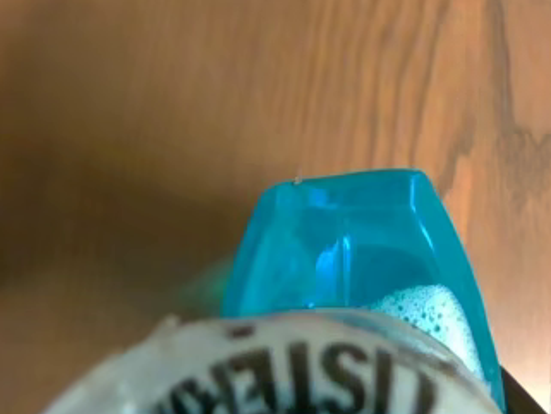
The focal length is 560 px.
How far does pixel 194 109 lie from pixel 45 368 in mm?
115

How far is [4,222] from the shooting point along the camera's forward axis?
0.219m

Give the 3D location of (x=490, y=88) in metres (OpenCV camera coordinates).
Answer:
(0.107, -0.059, 0.268)

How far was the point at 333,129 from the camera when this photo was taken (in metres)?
0.249

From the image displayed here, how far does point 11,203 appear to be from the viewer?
8.67 inches

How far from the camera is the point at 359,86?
0.838 feet

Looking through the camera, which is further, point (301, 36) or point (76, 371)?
point (301, 36)

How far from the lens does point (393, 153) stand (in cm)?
25.1

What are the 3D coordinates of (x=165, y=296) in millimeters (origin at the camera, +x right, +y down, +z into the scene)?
(-42, 35, 222)

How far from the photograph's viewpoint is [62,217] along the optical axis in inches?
8.75

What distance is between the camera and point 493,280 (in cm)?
24.7

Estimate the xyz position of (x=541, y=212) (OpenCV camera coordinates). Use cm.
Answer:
(13.0, 0.2, 25.9)

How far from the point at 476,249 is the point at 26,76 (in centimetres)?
20.3

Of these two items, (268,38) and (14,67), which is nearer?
(14,67)

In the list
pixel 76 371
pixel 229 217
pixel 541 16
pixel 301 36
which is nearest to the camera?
pixel 76 371

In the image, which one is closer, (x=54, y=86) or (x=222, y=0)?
(x=54, y=86)

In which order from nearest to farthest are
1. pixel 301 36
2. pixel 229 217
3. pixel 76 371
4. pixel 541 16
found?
pixel 76 371 → pixel 229 217 → pixel 301 36 → pixel 541 16

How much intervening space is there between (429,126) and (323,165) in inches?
2.24

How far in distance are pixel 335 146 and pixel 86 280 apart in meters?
0.116

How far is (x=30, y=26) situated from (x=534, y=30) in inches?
9.37

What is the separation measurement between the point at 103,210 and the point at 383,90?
0.133 m

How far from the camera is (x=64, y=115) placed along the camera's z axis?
0.754 feet

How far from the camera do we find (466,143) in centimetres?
25.9
